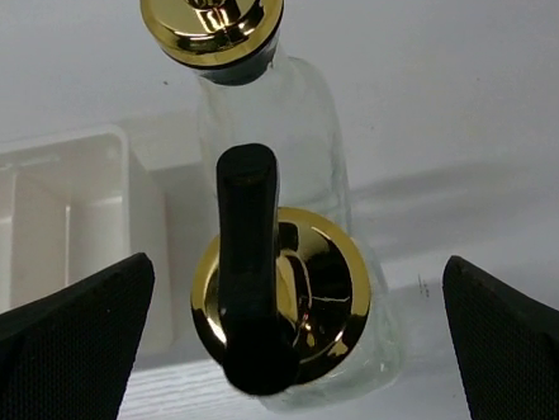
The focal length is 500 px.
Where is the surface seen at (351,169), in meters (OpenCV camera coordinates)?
(0.055, -0.031, 0.376)

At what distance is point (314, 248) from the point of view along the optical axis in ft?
0.320

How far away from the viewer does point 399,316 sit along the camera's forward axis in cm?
33.9

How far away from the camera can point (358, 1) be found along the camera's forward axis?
42.0 centimetres

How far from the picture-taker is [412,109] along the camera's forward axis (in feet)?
1.254

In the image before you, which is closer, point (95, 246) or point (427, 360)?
point (427, 360)

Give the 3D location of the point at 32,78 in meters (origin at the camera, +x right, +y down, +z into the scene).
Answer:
(-0.216, -0.116, 0.449)

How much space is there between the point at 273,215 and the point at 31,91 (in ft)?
1.442

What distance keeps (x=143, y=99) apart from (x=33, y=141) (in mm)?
121

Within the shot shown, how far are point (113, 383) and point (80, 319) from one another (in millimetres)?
26

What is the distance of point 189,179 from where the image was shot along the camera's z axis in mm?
395

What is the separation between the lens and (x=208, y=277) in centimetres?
10.2

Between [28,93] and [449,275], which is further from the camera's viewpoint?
[28,93]

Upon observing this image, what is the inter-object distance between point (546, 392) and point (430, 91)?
13.27 inches

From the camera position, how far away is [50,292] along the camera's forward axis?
0.360 meters

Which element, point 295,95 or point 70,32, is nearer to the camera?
point 295,95

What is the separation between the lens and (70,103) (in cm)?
43.5

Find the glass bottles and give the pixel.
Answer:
(278, 118)
